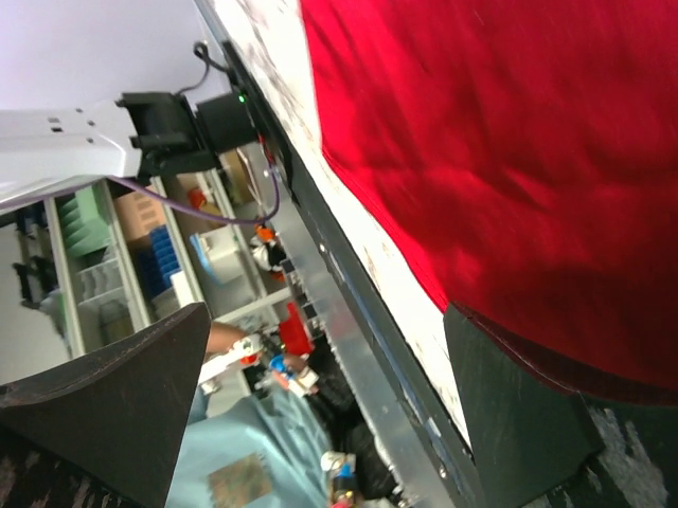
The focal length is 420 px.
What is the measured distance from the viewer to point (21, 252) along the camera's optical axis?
98.71 inches

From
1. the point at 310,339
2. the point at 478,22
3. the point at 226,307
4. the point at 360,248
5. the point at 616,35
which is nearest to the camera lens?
the point at 616,35

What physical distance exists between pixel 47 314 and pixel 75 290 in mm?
276

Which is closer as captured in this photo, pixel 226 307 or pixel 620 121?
pixel 620 121

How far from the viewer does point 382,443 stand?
0.735 metres

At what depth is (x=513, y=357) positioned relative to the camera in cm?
9.2

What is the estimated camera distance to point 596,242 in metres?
0.096

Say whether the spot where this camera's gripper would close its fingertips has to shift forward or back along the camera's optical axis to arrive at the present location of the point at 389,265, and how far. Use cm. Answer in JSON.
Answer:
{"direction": "forward", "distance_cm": 11.8}

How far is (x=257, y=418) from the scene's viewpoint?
108.7cm

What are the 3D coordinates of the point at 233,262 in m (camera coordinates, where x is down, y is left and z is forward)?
(0.038, 0.605, 2.324)

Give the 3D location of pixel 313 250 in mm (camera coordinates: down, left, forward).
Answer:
(-8, 39, 557)

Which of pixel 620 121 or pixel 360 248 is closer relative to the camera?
pixel 620 121

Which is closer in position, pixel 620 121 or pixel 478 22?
pixel 620 121

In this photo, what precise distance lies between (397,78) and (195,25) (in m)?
0.667

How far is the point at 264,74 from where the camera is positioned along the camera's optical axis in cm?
38.6

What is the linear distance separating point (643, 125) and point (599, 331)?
2.21 inches

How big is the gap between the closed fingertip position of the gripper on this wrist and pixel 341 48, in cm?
11.8

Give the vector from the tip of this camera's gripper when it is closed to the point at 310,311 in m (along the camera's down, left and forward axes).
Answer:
(0.096, 0.059, 0.721)

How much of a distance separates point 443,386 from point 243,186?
104.20 inches

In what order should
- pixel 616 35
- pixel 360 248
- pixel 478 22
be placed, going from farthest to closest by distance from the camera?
pixel 360 248 → pixel 478 22 → pixel 616 35

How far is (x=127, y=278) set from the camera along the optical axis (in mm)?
2281

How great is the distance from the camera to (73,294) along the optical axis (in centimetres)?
223.2

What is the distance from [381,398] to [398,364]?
0.189 metres

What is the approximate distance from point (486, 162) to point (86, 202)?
9.099 feet

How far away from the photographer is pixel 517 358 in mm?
91

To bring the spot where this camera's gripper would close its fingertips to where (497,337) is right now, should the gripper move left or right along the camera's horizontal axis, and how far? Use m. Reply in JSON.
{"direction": "right", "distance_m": 0.045}

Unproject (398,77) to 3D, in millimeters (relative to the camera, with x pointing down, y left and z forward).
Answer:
(-64, -20, 148)
